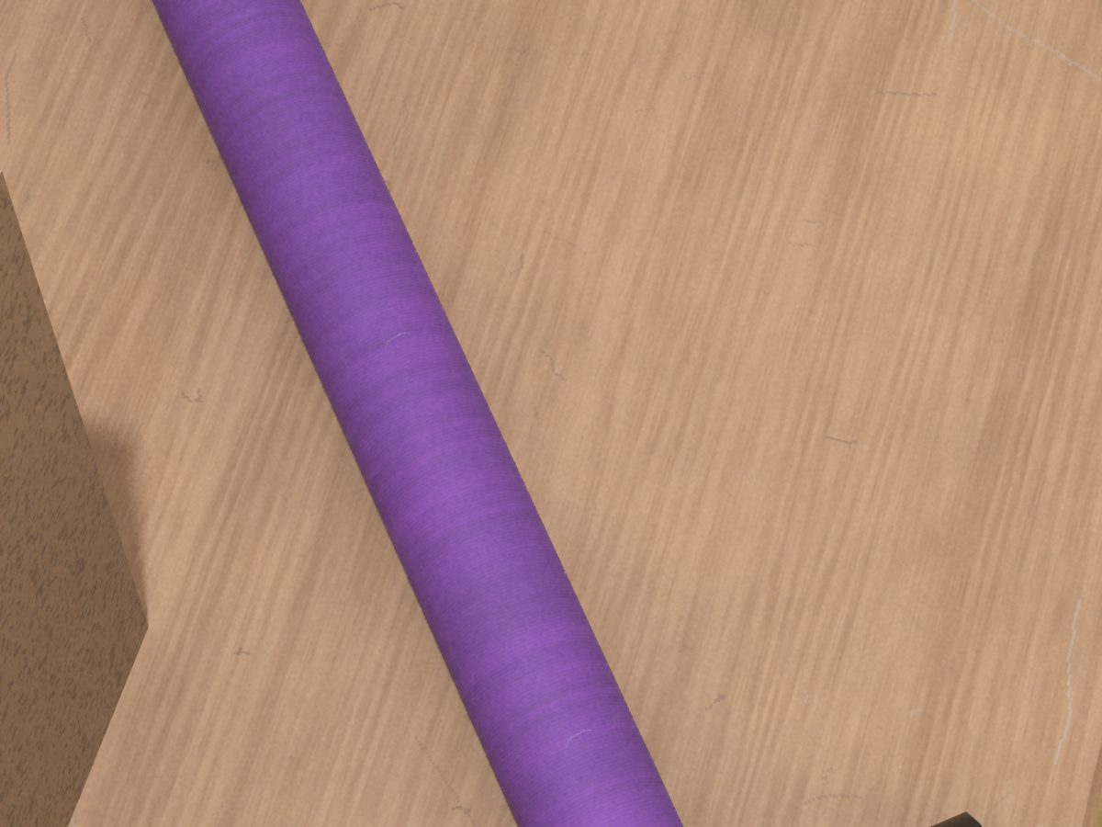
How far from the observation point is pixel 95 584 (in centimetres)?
51.0

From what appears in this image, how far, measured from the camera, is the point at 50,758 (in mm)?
516

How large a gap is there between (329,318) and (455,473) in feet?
0.122

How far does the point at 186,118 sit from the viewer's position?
0.596 m

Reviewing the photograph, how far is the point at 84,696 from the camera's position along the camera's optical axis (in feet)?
1.725

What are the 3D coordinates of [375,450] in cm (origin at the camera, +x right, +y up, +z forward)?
(-3.0, -0.6, 54.7)

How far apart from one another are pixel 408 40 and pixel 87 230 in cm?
7.0

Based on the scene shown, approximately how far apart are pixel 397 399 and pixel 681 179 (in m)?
0.079

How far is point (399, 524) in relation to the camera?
0.543 metres

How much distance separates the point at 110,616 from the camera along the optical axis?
1.728 feet

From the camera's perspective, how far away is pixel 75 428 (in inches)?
18.53

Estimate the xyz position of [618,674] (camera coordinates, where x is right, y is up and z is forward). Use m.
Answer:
(0.012, -0.045, 0.553)

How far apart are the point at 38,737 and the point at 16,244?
0.377 ft

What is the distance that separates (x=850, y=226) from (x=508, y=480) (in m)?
0.088

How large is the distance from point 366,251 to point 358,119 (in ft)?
0.155

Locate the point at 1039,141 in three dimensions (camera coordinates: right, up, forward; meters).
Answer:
(0.090, 0.050, 0.595)

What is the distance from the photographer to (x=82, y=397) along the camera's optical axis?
0.573 meters

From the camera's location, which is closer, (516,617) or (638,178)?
(516,617)

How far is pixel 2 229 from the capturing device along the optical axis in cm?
40.8

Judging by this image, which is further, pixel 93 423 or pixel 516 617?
pixel 93 423

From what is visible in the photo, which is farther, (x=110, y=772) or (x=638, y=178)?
(x=638, y=178)
